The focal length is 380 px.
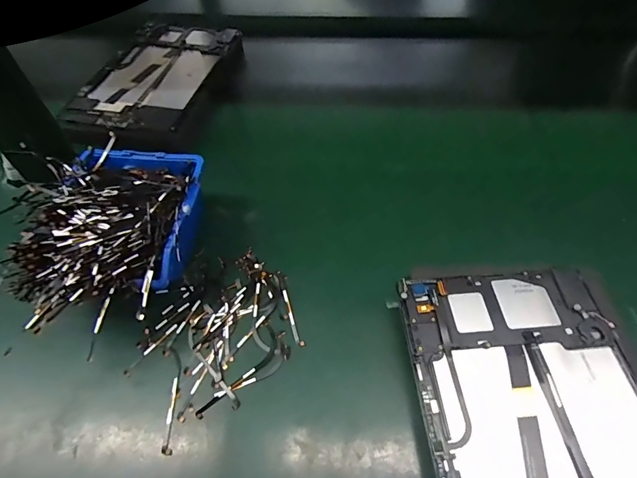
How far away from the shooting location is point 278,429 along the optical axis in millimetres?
278

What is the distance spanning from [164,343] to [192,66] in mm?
377

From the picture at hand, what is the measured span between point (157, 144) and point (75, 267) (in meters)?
0.20

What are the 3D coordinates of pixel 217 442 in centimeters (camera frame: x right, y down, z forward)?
(-7.2, 14.4, 27.2)

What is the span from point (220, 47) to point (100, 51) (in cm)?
28.3

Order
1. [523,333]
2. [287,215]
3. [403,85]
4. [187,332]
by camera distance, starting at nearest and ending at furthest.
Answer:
[523,333] → [187,332] → [287,215] → [403,85]

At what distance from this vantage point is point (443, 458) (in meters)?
0.24

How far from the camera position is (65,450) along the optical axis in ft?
0.92

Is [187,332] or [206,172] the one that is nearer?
[187,332]

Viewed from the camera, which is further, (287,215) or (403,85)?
(403,85)

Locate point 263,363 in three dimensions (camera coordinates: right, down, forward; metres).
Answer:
(-0.043, 0.098, 0.300)

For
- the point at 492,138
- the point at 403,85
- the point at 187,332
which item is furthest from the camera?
the point at 403,85

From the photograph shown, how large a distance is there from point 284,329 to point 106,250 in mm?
151

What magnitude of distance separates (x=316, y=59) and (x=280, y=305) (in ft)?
1.38

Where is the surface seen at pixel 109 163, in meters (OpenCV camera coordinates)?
(-0.193, -0.069, 0.355)

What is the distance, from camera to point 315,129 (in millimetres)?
479

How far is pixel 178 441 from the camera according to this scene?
270mm

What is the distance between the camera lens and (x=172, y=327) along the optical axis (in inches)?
12.60

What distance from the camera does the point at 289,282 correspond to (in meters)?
0.35

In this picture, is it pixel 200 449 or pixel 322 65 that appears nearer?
pixel 200 449

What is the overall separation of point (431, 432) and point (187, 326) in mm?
204

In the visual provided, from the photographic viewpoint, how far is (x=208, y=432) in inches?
10.77

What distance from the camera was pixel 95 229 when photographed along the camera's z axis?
0.29 metres
